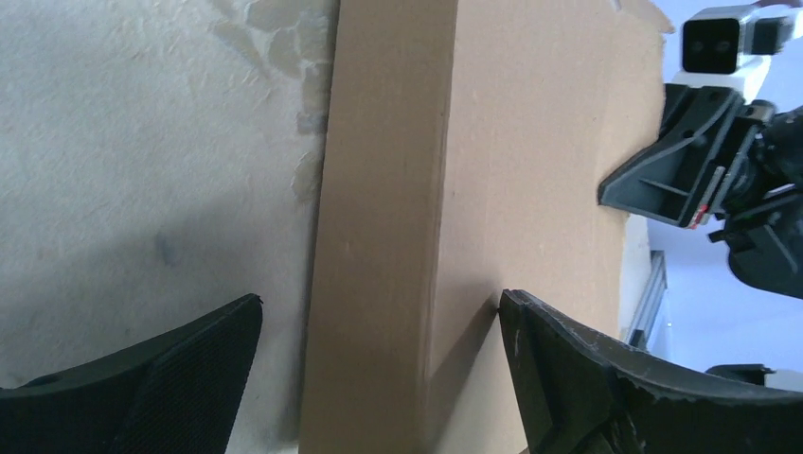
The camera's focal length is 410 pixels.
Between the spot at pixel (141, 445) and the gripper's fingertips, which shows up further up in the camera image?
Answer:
the gripper's fingertips
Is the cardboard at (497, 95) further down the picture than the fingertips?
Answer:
no
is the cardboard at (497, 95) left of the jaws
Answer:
no
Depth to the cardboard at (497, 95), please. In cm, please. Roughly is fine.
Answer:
15 cm
